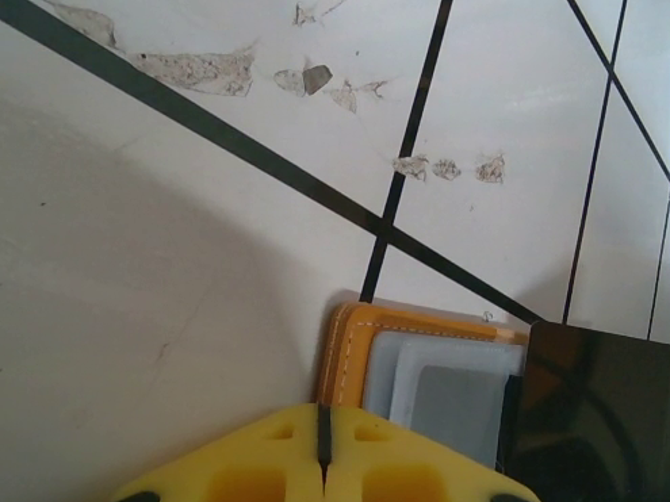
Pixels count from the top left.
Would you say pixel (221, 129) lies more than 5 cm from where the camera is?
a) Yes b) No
a
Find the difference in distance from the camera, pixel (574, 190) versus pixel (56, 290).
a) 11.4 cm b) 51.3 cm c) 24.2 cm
a
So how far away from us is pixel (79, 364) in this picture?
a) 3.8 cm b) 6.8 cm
b
